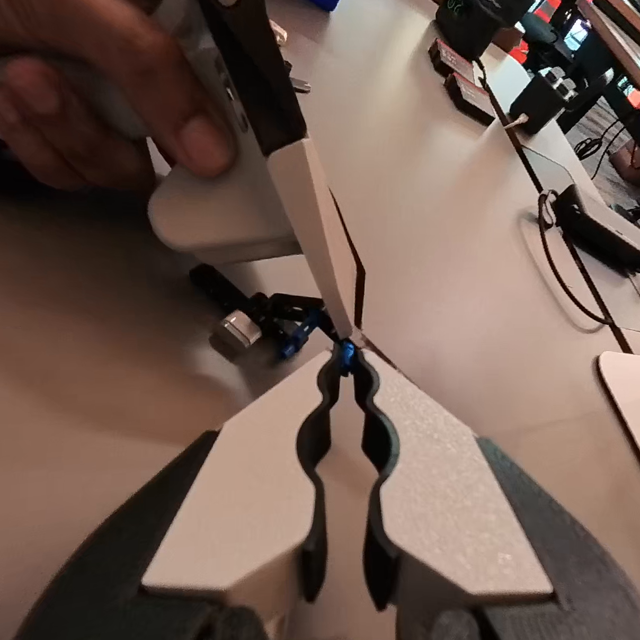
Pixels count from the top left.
Which lies at the greater depth: the point at (456, 0) or the point at (487, 548)?
The point at (456, 0).
Is it the point at (136, 406) or the point at (479, 64) that's farther from the camera?
The point at (479, 64).
In this image, which is closer: the point at (87, 574) or the point at (323, 301)?
The point at (87, 574).
How much is the distance from the point at (487, 548) to the point at (323, 301)?
11.6 cm.
How far does the point at (471, 518) lie from the point of view of this shot?
6.8 cm.
